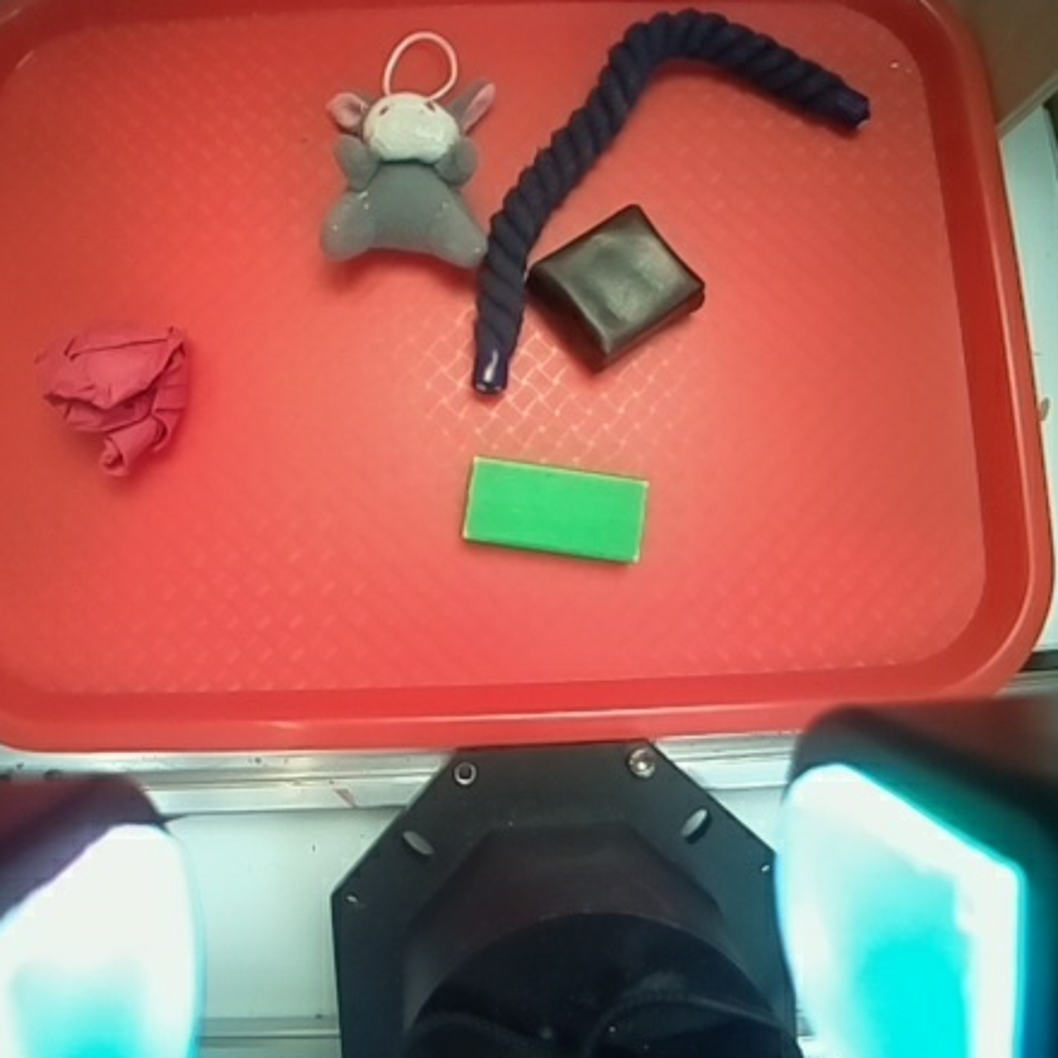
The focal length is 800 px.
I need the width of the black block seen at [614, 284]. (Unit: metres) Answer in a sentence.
The real width of the black block seen at [614, 284] is roughly 0.047 metres.
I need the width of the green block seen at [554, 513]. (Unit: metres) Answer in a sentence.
The real width of the green block seen at [554, 513] is roughly 0.034 metres.
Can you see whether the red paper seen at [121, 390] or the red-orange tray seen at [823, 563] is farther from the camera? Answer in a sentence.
Comparing the red-orange tray seen at [823, 563] and the red paper seen at [121, 390], the more distant object is the red-orange tray.
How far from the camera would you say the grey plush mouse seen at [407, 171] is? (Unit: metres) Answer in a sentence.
The range from the camera to the grey plush mouse seen at [407, 171] is 0.298 metres.
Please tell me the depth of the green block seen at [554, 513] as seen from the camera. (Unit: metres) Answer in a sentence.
From the viewpoint of this photo, the green block seen at [554, 513] is 0.305 metres away.
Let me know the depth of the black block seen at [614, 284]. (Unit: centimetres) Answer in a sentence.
Relative to the camera, the black block seen at [614, 284] sits at a depth of 30.5 centimetres.
